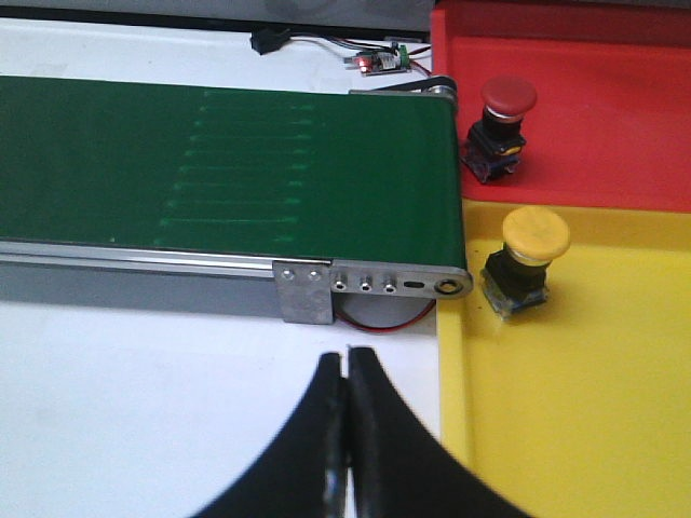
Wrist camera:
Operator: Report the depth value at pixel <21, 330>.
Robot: 14.0 in
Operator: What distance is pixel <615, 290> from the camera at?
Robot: 14.6 in
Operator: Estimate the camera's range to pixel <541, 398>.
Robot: 12.8 in
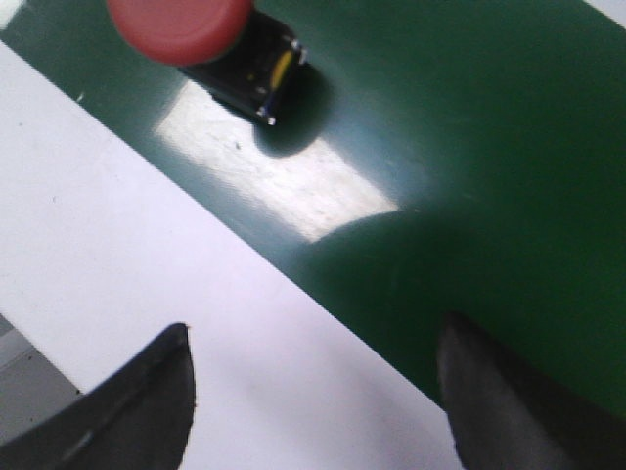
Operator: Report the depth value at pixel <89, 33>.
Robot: 8.1 in
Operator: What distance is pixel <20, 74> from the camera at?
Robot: 11.3 in
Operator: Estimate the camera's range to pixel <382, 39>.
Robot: 7.3 in
